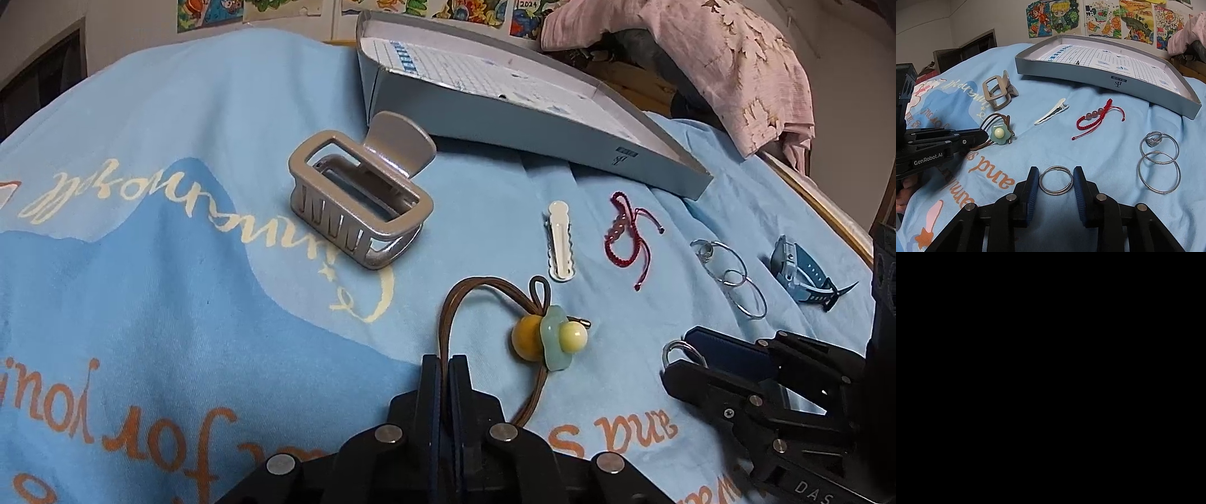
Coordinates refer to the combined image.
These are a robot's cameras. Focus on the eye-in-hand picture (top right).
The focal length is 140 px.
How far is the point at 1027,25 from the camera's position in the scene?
104.5 cm

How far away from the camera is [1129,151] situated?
4.37 inches

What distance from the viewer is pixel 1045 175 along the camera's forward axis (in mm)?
110

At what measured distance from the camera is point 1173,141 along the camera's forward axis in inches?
4.41

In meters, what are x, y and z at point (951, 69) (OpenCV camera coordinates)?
(-0.369, -0.219, 0.391)

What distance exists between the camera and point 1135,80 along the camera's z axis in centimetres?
16.3

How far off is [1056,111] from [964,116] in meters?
0.14

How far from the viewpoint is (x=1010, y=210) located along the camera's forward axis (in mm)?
63

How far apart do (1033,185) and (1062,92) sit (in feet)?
0.52

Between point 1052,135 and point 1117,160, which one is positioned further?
point 1052,135

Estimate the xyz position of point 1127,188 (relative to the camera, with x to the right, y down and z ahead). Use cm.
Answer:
(5.6, 4.5, 8.3)

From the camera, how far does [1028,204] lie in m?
0.07

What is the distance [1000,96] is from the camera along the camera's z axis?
0.20m

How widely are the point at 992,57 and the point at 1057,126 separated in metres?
0.30

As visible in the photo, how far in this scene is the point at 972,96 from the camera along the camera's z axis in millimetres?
228

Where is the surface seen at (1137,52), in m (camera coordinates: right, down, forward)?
(0.249, -0.221, 0.311)

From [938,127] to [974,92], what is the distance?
101mm

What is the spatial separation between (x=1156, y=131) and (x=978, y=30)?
197.5cm

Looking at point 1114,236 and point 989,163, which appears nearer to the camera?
point 1114,236

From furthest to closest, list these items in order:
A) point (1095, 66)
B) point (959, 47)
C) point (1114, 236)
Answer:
point (959, 47) → point (1095, 66) → point (1114, 236)

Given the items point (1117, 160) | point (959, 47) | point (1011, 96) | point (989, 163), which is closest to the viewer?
point (1117, 160)

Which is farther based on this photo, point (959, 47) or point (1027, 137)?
point (959, 47)

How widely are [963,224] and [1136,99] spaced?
24.0cm
